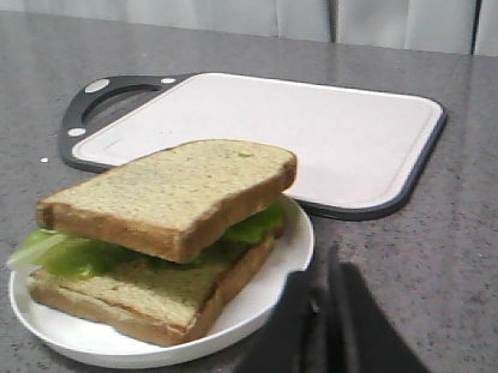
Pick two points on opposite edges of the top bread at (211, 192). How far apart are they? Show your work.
Actual span ≈ 13.7 cm
Edge pixels: (88, 238), (297, 160)
Apparent span = √((297 − 88)² + (238 − 160)²) = 223 px
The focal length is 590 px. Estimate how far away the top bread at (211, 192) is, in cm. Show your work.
Depth = focal length × actual span / apparent span = 590 × 13.7 / 223 = 36.2 cm
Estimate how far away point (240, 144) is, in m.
0.430
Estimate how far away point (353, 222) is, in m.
0.433
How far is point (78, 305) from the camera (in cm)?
33.8
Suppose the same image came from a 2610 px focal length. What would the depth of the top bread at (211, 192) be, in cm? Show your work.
Depth = focal length × actual span / apparent span = 2610 × 13.7 / 223 = 160.3 cm
